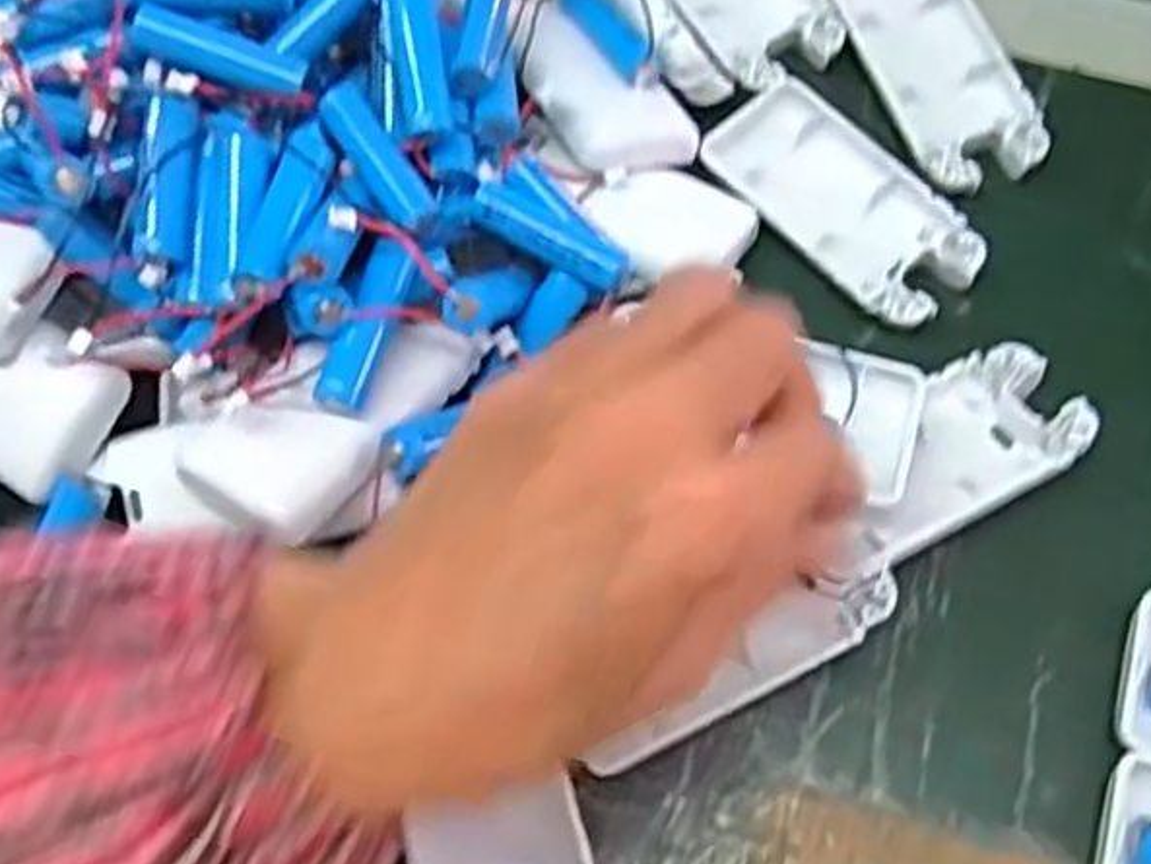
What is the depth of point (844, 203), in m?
0.419
